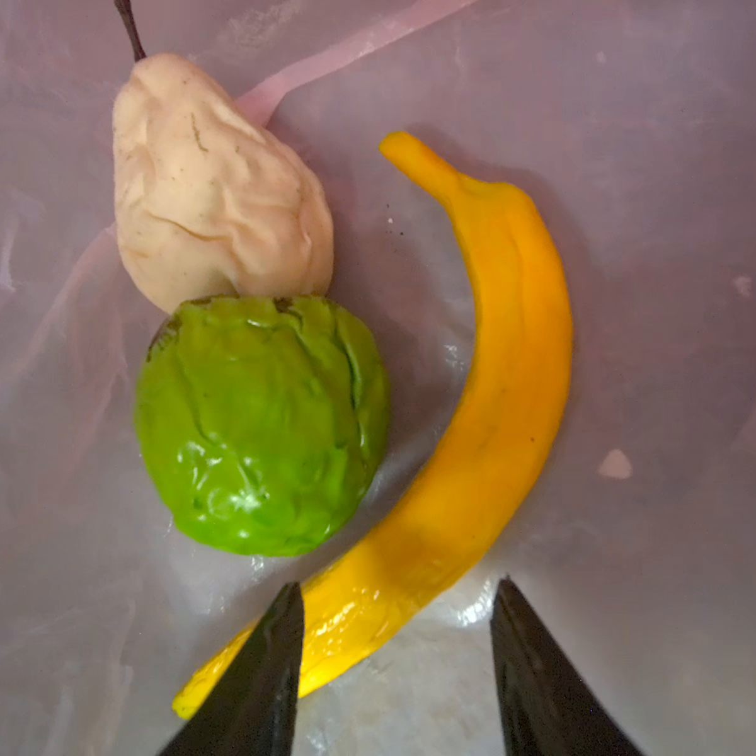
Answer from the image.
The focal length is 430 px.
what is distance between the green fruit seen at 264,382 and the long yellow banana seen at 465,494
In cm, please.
About 6.2 cm.
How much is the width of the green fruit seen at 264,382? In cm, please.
About 7.0 cm.
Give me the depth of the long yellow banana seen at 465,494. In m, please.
About 0.119 m.
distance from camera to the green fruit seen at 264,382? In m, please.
About 0.108 m.
